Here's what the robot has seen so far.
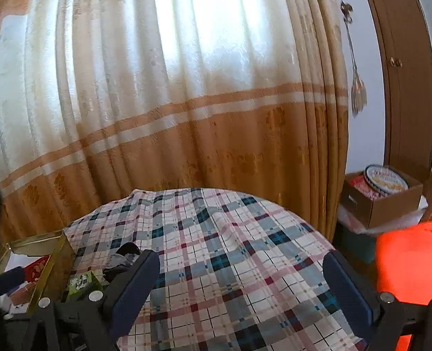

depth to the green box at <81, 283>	193mm
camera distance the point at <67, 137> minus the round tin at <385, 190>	-136mm
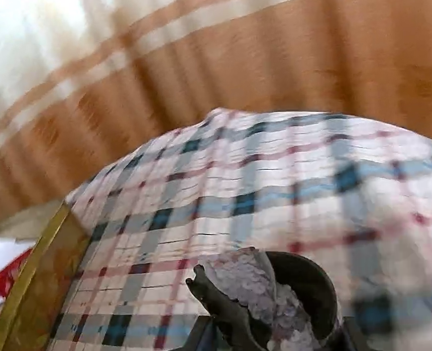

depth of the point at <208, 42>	474mm
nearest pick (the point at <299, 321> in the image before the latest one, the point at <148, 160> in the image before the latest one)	The point at <299, 321> in the image before the latest one
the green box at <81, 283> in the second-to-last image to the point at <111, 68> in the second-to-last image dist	542mm
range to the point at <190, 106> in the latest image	562mm
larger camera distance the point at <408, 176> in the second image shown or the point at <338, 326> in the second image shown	The point at <408, 176> in the second image shown
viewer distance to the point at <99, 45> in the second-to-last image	463mm
